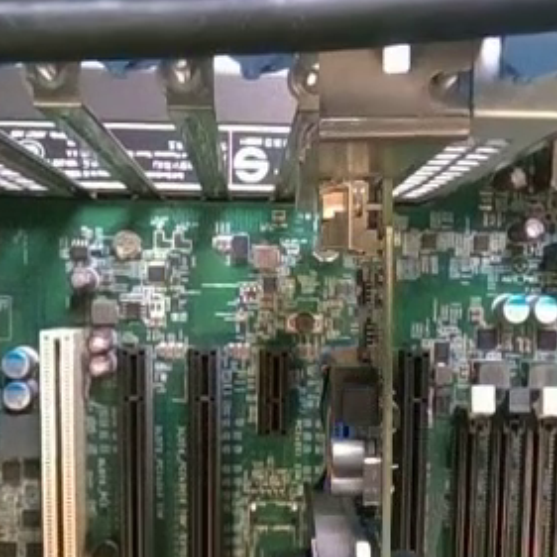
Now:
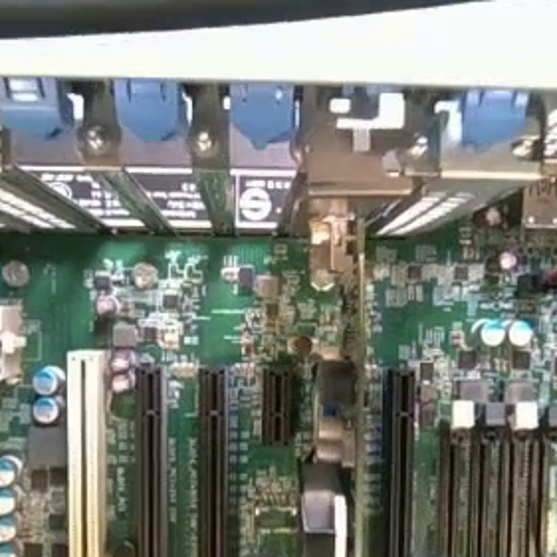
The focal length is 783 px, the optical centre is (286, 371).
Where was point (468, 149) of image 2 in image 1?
[507, 82]
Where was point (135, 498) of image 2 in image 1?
[118, 492]
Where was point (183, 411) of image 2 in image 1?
[170, 396]
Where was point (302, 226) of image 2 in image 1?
[306, 190]
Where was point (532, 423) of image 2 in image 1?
out of view
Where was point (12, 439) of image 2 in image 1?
out of view
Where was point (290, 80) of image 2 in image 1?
out of view
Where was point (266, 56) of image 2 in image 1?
out of view
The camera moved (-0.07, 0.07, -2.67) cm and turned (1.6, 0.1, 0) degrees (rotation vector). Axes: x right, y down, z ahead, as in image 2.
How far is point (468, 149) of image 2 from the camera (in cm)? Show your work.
Match in image 1: (507, 82)
Lens distortion: small
Corrected for the turn = (507, 82) rotated by (-1.6, -0.1, 0) degrees = (503, 107)
Disparity in y = 107 - 149 = -42 px
Pixels from centre = 107 - 371 = -264 px
Depth = (focal length * move down - pixels from centre * move ahead) / disparity = (783 * 0.07 - (-264) * (-2.67)) / (-42) = (54.81 - 704.88) / (-42) = -650.07 / (-42) = 15.5 cm
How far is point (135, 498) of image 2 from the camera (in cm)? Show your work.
Match in image 1: (118, 492)
Lens distortion: small
Corrected for the turn = (118, 492) rotated by (-1.6, -0.1, 0) degrees = (116, 515)
Disparity in x = 116 - 135 = -19 px
Pixels from centre = 116 - 286 = -170 px
Depth = (focal length * move right - pixels from centre * move ahead) / disparity = (783 * (-0.07) - (-170) * (-2.67)) / (-19) = (-54.81 - 453.9) / (-19) = -508.71 / (-19) = 26.8 cm
